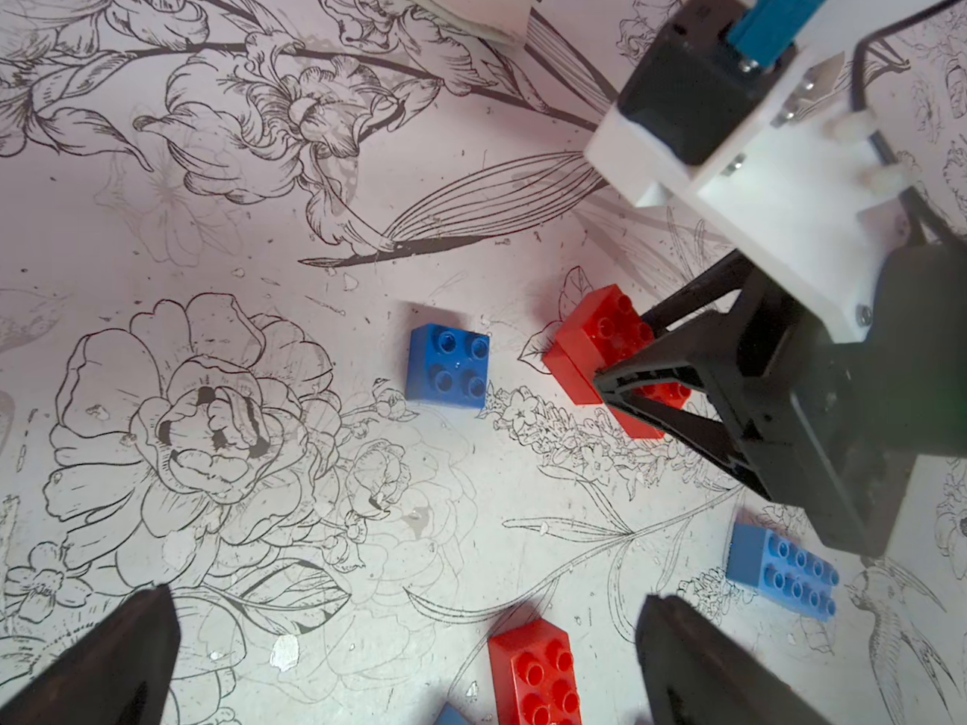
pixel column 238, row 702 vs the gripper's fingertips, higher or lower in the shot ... Lower.
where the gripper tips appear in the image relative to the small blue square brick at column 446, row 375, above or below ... Below.
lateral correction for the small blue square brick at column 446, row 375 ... Right.
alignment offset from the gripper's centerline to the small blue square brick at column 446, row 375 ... 1.5 cm to the right; 2.3 cm down.
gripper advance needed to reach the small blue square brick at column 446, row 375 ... 12.3 cm.
